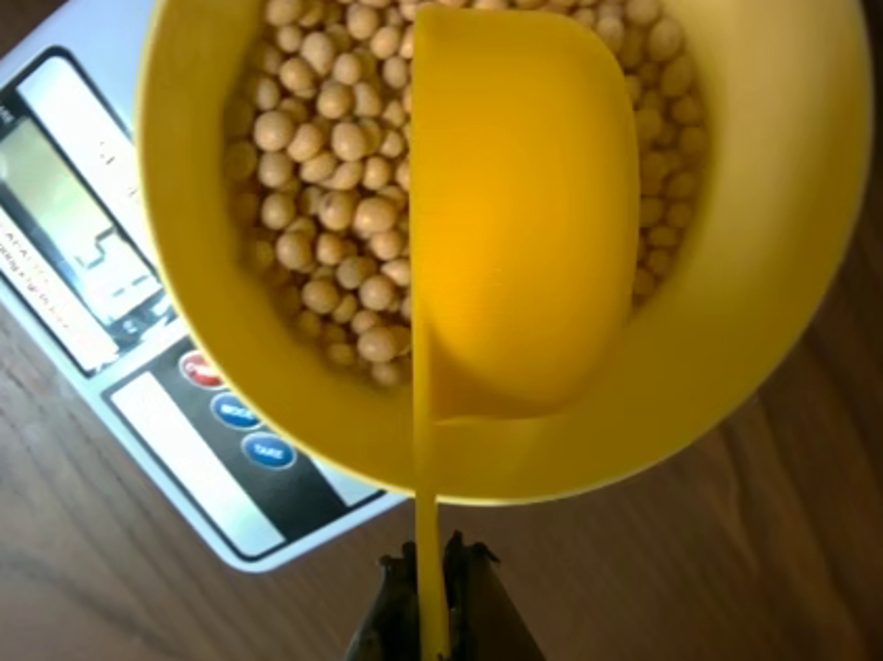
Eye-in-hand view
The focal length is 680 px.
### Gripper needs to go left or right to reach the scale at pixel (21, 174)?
left

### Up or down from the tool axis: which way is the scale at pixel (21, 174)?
up

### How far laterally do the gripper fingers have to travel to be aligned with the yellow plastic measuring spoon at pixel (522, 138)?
1.6 cm right

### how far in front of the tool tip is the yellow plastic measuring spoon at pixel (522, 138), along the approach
4.0 cm

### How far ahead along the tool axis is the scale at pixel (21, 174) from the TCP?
10.3 cm

